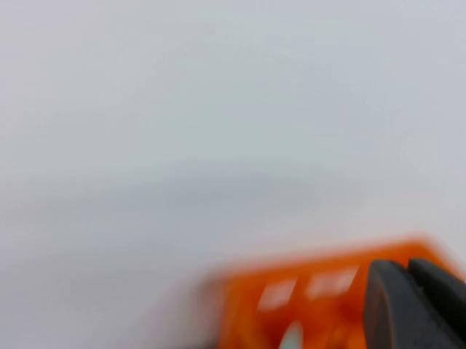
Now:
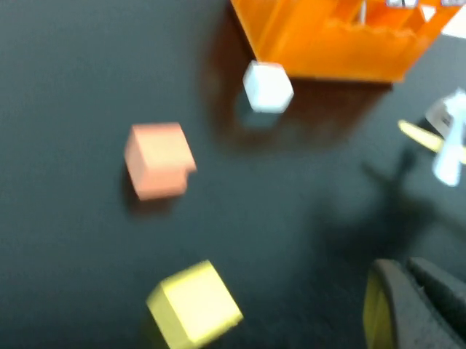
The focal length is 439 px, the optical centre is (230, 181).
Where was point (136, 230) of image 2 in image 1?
out of view
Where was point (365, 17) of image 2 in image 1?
out of view
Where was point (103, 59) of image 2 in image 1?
out of view
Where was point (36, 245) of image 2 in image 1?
out of view
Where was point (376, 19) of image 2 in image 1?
out of view
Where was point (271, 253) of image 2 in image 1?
out of view
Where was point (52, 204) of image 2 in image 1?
out of view
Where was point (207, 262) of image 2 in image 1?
out of view
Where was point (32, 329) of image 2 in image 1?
out of view
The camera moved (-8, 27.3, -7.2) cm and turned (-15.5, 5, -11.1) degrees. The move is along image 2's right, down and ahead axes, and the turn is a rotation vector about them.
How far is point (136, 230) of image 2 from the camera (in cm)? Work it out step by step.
Same point in image 1: out of view, so can't triangulate
Depth ≈ 31.0 cm
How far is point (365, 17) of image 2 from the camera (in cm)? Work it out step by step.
Same point in image 1: out of view, so can't triangulate
Depth ≈ 47.7 cm
